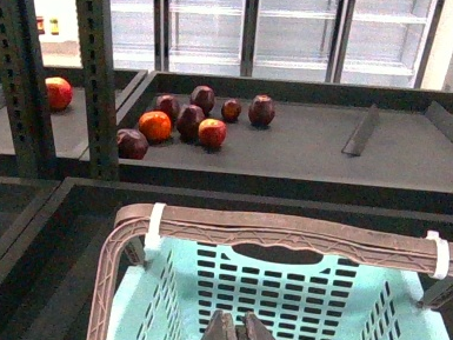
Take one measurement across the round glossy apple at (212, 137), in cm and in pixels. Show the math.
True size ≈ 7.5 cm
Edges: (212, 119), (212, 148)
Size in the image = 148 - 119 = 29 px
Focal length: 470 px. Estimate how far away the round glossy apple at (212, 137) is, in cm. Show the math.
Distance = focal length · true size / size in the image = 470 · 7.5 / 29 = 121.6 cm
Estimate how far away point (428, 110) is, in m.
1.489
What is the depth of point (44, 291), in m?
0.727
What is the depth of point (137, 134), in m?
1.115
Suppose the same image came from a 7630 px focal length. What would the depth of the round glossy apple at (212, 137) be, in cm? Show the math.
Distance = focal length · true size / size in the image = 7630 · 7.5 / 29 = 1973.3 cm
